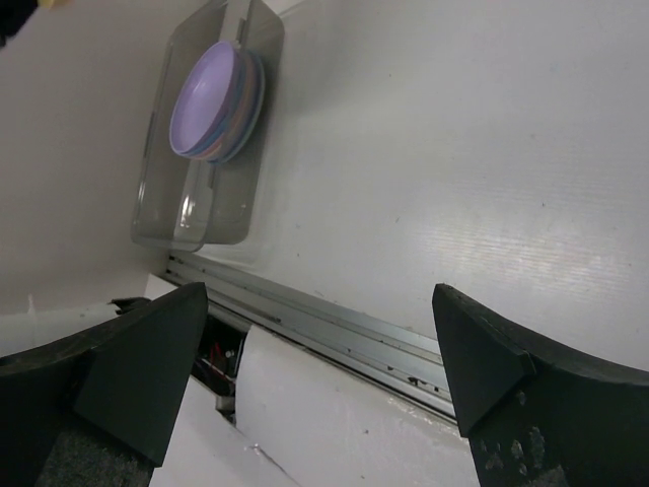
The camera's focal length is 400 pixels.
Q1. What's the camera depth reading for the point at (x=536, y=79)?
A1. roughly 34.3 centimeters

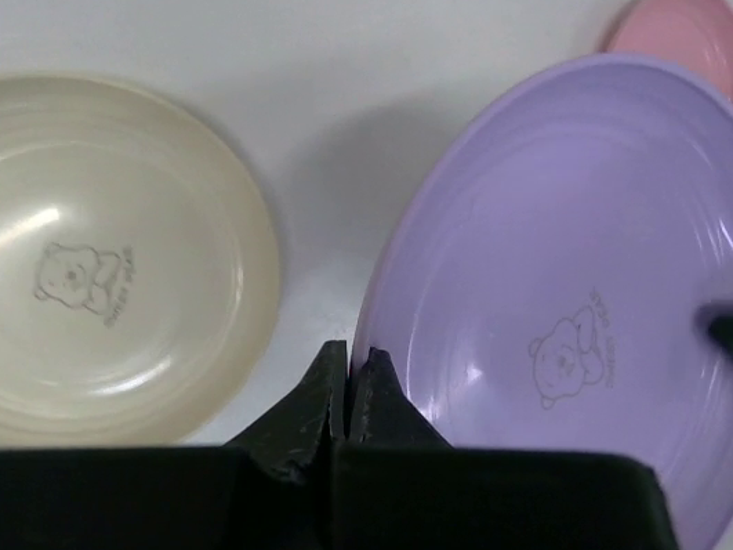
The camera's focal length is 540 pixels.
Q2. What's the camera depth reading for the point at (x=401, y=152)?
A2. roughly 36.1 centimeters

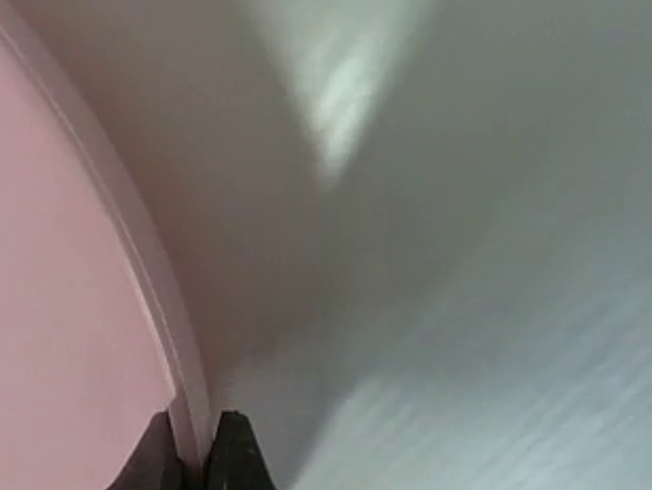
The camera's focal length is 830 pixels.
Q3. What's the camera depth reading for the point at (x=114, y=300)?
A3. roughly 14.5 centimeters

